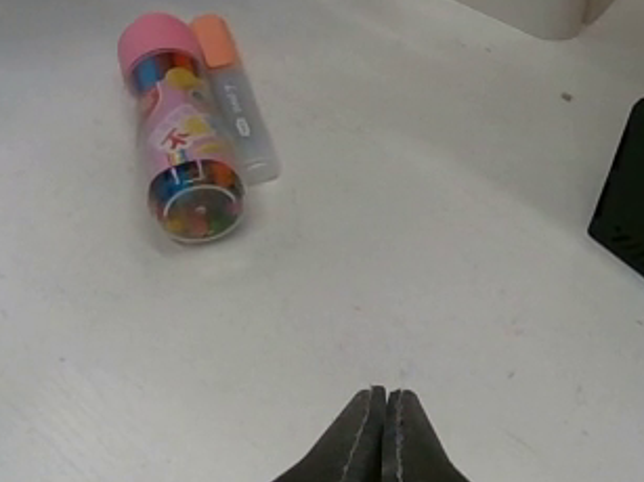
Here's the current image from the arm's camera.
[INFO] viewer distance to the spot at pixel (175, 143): 387 millimetres
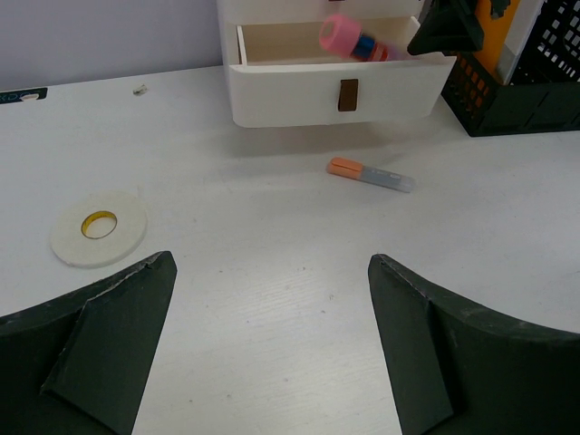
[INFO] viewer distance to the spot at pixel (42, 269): 398 millimetres
